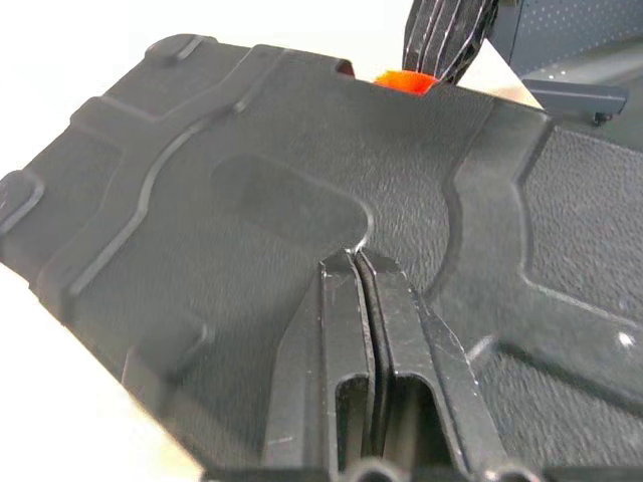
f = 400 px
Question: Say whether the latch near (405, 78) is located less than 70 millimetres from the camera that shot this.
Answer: No.

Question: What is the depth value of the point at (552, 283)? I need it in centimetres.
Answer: 10.8 centimetres.

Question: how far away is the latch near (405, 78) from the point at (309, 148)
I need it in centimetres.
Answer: 4.2 centimetres.

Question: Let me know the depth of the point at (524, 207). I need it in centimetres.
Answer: 12.0 centimetres.

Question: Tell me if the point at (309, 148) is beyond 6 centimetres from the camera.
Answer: Yes.

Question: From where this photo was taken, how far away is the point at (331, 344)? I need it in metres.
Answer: 0.064 metres.

